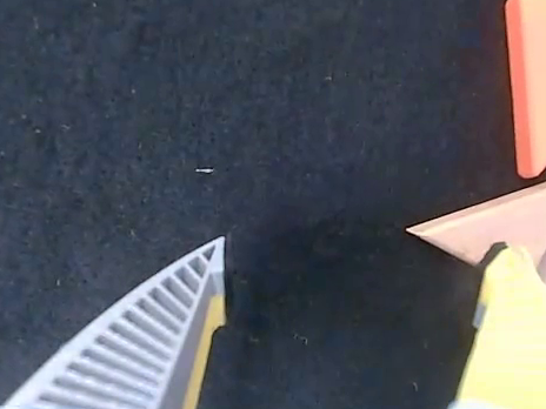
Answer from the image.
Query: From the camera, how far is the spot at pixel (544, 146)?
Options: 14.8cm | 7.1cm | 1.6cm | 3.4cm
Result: 14.8cm
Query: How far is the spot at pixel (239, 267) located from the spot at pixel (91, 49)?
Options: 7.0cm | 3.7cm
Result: 7.0cm
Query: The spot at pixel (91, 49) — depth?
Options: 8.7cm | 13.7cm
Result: 13.7cm
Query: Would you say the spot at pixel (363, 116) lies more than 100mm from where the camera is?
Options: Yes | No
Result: Yes
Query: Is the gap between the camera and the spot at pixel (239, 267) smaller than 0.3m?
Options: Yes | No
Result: Yes
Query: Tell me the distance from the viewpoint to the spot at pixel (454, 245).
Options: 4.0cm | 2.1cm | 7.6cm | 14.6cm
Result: 14.6cm
